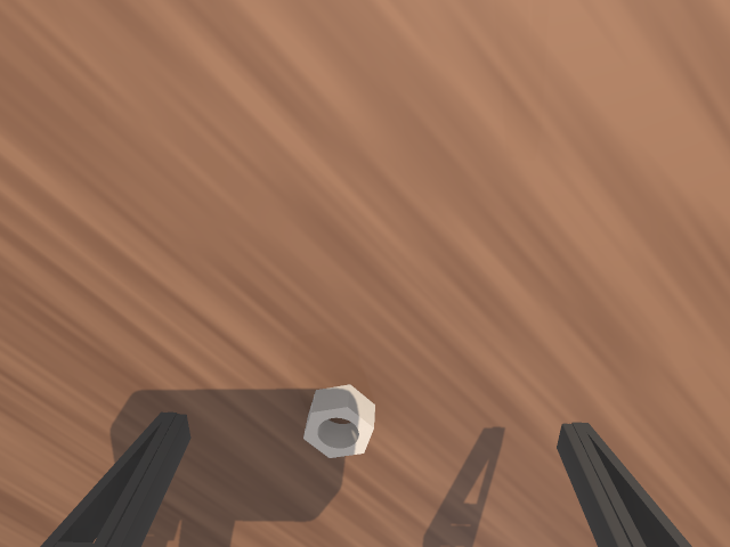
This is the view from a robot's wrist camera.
The nut located at (340,433): nearer than 0.05 m to the end effector's fingertips? Write 1 for yes and 0 for no. Answer: 1
Pixel (517,523): nearer than 0.06 m to the end effector's fingertips? Write 1 for yes and 0 for no. Answer: 0
Pixel (513,326): nearer than 0.1 m to the end effector's fingertips? Write 1 for yes and 0 for no. Answer: 1
Pixel (75,205): nearer than 0.1 m to the end effector's fingertips? Write 1 for yes and 0 for no. Answer: 1
